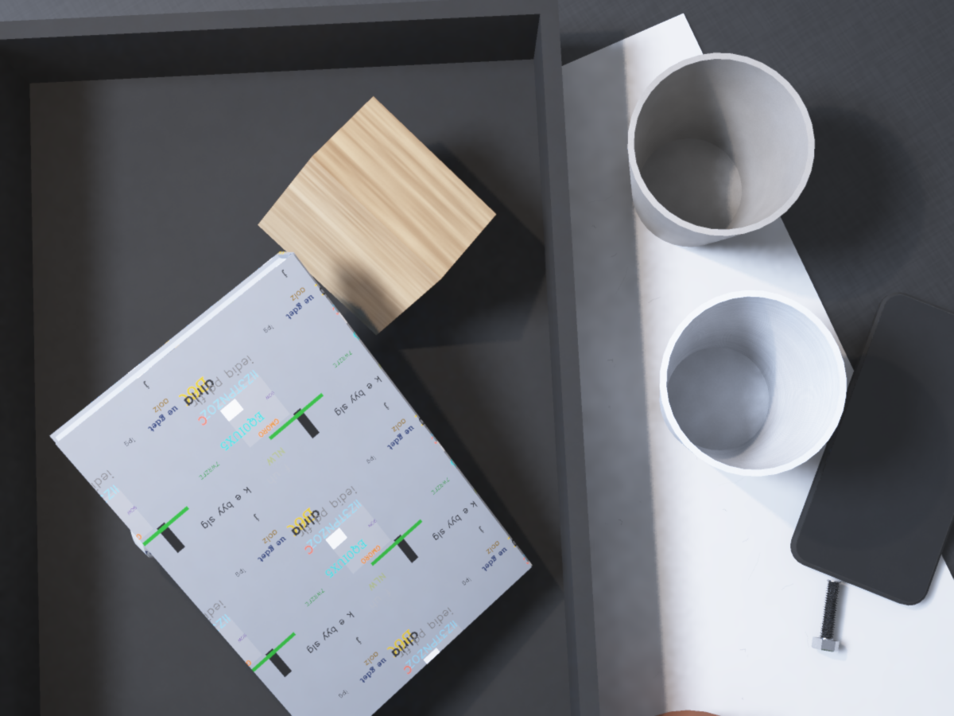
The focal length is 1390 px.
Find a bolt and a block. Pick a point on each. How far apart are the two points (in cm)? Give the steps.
Bolt: pixel (828, 620), depth ≈ 74.2 cm
Block: pixel (376, 216), depth ≈ 66.7 cm
Difference across the image ≈ 31.4 cm
Depth difference = 74.2 - 66.7 = 7.5 cm
Distance = √(difference across the image² + depth difference²) = √(31.4² + 7.5²) = 32.3 cm
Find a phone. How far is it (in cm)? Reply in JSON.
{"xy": [888, 460], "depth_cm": 75.1}
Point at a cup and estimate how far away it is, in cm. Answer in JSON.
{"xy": [752, 383], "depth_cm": 75.9}
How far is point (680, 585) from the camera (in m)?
0.751
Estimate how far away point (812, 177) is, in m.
0.778
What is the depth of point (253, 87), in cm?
77.7
